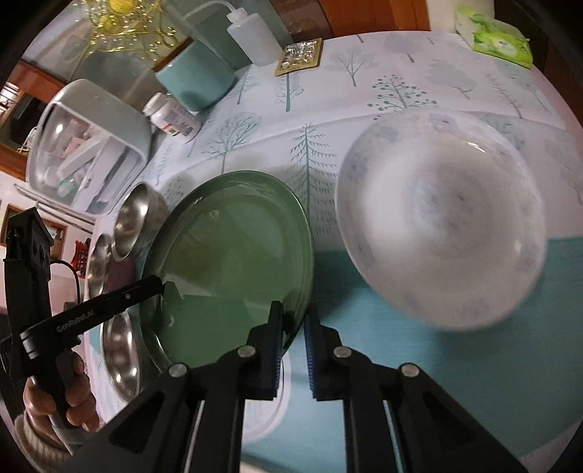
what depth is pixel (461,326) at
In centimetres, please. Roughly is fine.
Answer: Somewhere near 11 centimetres.
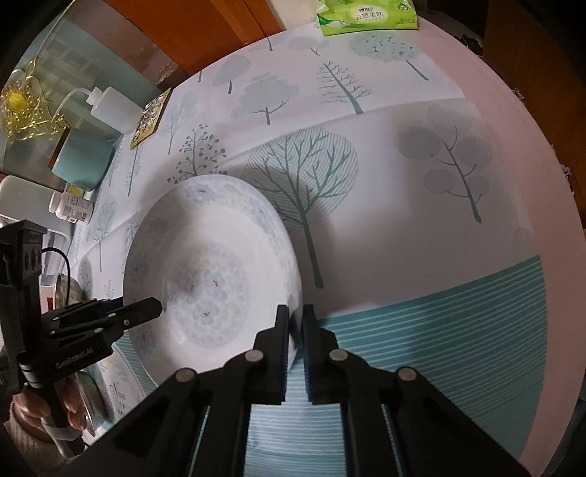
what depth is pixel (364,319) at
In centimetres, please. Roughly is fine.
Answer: Somewhere near 13 centimetres.
